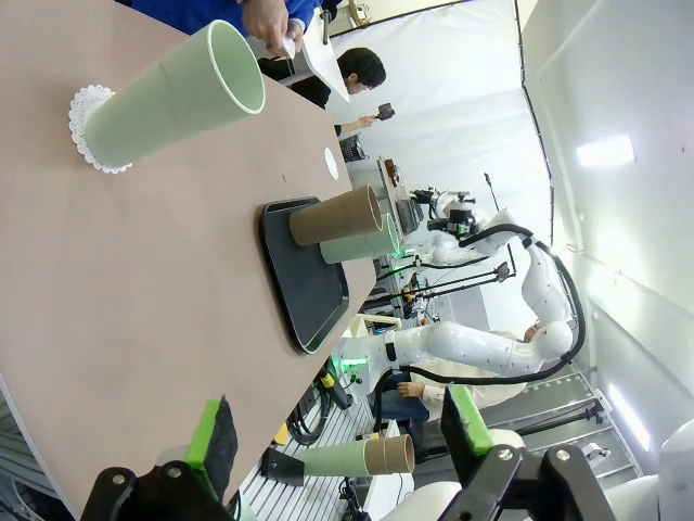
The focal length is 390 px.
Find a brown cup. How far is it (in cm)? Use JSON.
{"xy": [350, 214], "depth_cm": 66.8}
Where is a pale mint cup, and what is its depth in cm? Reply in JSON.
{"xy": [380, 243], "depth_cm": 79.8}
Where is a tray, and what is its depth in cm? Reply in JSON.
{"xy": [311, 290], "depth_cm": 73.6}
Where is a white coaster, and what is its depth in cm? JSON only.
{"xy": [90, 97], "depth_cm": 30.5}
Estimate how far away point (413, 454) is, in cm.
78.3
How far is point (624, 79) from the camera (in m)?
1.965
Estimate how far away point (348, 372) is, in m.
1.159
